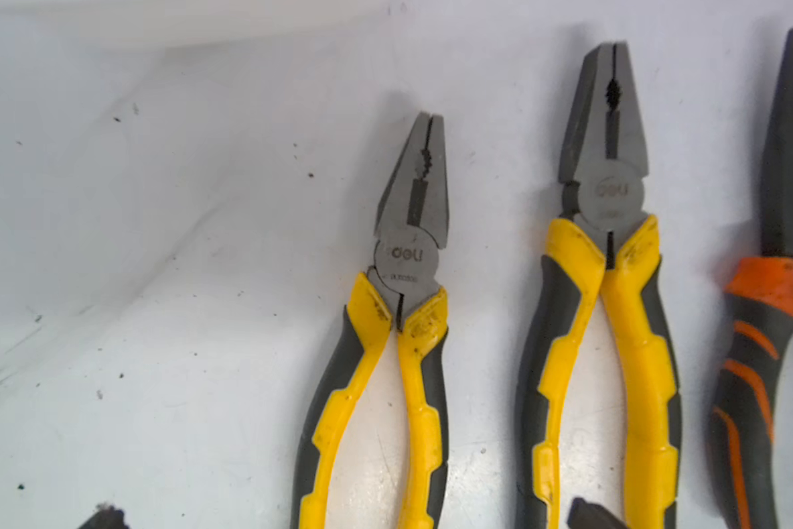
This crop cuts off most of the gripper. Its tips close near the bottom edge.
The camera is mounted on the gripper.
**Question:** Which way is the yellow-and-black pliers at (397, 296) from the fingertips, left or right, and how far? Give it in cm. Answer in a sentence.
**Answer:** Centering the tool tip on the yellow-and-black pliers at (397, 296) calls for a sideways translation of 2.1 cm right.

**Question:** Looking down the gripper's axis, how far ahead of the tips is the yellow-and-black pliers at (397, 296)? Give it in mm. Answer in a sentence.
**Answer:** The remaining forward travel before the fingers are even with the yellow-and-black pliers at (397, 296) is 69 mm.

